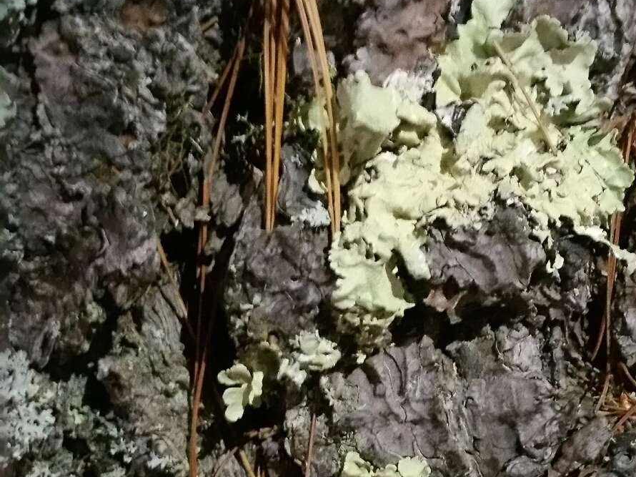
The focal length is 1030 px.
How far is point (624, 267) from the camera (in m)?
0.230
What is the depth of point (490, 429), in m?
0.227
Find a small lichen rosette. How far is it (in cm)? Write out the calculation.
Location: (471, 156)
Edge pixels: (333, 290), (594, 47)
Size in the image = sqrt((594 - 333)^2 + (290 - 47)^2) = 357 px
Actual size: about 7.1 cm
Depth = focal length * actual size / size in the image = 1030 * 7.1 / 357 = 20.5 cm
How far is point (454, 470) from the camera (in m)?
0.224
